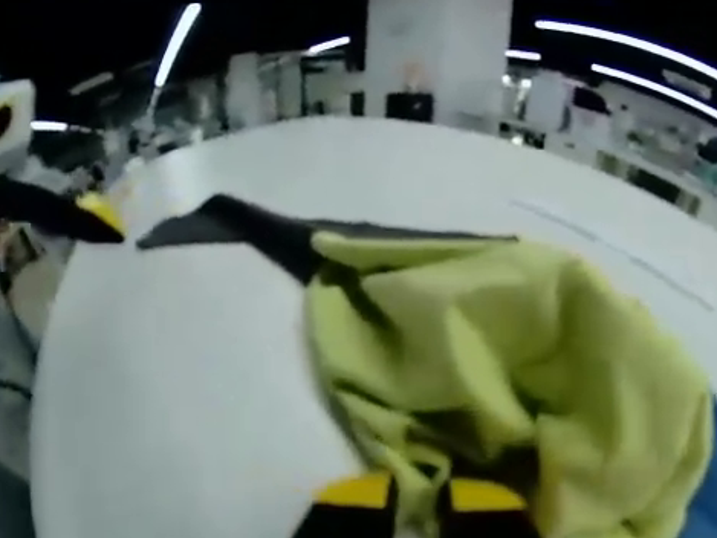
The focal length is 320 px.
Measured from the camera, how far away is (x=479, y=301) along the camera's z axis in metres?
0.093

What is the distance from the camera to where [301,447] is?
128mm

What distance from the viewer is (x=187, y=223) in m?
0.383

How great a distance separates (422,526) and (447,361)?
68mm

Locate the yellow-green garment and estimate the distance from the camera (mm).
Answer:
(520, 343), 85 mm

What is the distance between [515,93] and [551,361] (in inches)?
107.61

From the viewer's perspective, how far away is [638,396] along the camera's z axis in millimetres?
55

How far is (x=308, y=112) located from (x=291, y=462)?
640.7 centimetres

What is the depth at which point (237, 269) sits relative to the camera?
0.269 meters

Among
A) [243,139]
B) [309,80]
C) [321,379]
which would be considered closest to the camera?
[321,379]

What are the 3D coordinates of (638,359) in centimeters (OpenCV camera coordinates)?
(7.3, 2.1, 5.8)

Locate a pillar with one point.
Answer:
(436, 29)

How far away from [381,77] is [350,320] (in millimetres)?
3208

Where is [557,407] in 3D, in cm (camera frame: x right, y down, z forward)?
(5.7, 3.9, 7.3)

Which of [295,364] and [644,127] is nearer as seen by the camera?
[295,364]

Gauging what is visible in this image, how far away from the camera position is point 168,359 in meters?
0.181

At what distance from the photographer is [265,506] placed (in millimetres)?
103

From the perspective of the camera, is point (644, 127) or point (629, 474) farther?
point (644, 127)

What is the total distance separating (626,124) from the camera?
360.6cm
